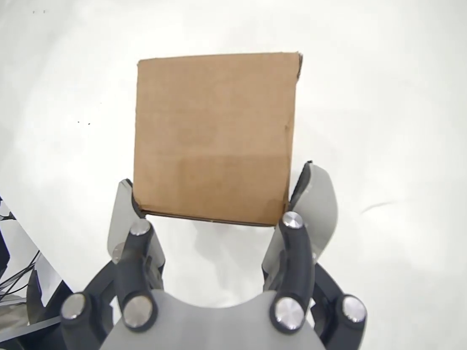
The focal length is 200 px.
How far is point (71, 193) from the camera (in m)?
0.235
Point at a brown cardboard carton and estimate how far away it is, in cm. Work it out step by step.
Location: (215, 119)
Endpoints: (213, 220), (219, 55)
Span in pixels = sqrt((219 - 213)^2 + (220 - 55)^2) = 165 px
Physical span: about 7.8 cm
Depth = focal length * physical span / span in pixels = 200 * 7.8 / 165 = 9.5 cm
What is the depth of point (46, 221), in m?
0.249
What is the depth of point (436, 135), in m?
0.139
